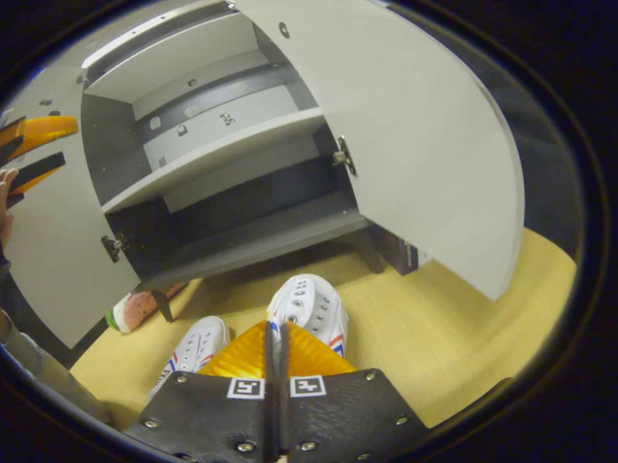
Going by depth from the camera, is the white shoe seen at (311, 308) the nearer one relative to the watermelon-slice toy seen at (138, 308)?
Yes.
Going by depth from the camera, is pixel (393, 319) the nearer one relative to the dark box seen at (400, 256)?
Yes.
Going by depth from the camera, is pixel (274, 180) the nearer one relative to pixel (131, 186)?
No.
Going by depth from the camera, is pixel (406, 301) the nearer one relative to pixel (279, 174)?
Yes.
